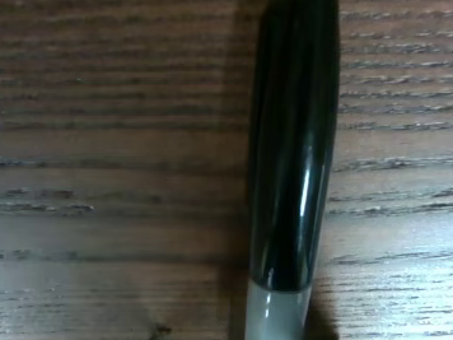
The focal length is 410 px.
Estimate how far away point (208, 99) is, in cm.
7.6
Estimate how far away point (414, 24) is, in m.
0.07
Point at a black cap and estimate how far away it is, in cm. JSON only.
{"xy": [297, 52], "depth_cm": 6.6}
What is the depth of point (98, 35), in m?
0.07
